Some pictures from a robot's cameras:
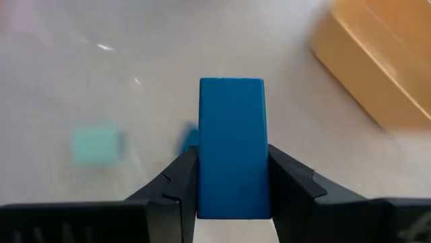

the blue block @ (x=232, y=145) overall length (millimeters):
59
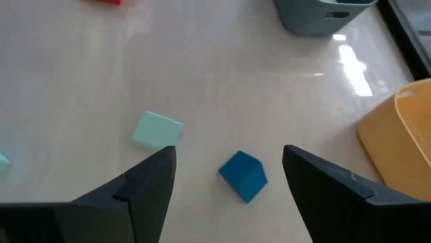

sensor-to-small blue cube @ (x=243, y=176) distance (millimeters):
195
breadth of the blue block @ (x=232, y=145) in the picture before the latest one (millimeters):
28
